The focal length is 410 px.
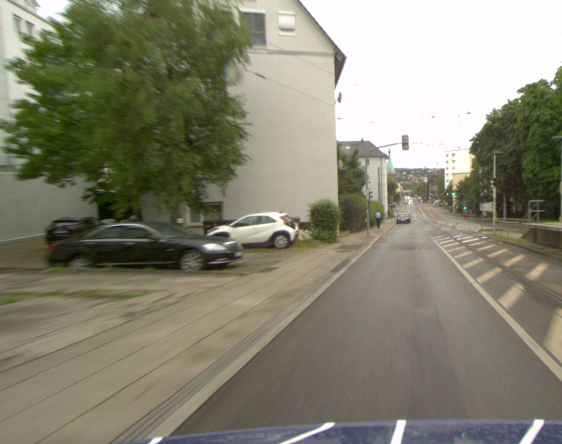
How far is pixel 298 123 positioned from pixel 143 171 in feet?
29.4

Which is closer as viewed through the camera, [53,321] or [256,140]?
[53,321]

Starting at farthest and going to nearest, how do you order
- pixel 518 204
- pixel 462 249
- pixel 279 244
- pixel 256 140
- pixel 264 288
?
pixel 518 204, pixel 256 140, pixel 279 244, pixel 462 249, pixel 264 288

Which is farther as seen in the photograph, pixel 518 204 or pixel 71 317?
pixel 518 204

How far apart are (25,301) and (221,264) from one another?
409cm

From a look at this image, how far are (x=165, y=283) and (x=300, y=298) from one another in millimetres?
3668

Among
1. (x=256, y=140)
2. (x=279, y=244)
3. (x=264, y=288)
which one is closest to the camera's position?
(x=264, y=288)

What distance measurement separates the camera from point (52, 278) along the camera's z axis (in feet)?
39.2

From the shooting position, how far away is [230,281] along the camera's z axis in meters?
10.7

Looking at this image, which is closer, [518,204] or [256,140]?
[256,140]

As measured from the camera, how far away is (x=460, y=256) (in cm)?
1030

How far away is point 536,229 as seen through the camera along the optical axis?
14.5 m

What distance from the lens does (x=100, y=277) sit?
1180 cm

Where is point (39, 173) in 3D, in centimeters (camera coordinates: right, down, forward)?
(-883, -192, 1939)

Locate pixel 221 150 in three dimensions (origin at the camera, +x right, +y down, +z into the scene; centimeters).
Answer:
(-242, -330, 2051)

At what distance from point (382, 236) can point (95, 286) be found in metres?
17.6

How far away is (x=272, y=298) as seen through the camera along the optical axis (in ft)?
27.2

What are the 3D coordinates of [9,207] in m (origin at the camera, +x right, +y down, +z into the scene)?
(-15.10, -0.89, 29.99)

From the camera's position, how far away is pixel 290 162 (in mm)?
25237

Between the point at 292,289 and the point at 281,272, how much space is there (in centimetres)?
249

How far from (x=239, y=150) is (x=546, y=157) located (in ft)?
107

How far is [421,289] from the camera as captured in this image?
8.09 m

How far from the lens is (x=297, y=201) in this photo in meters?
25.5
